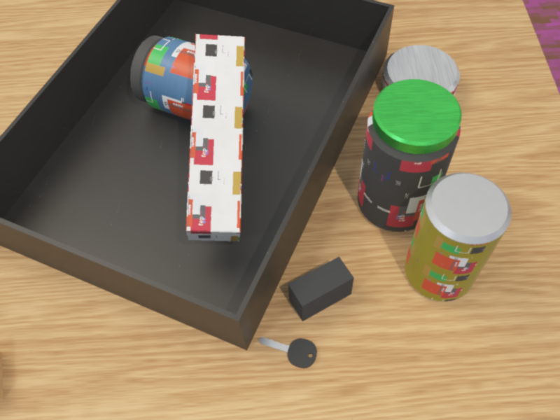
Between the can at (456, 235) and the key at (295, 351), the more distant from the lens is the key.
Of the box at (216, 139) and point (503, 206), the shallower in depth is point (503, 206).
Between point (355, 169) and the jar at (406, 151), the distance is 15.4 cm.
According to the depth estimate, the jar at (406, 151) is 46.2 cm from the camera.
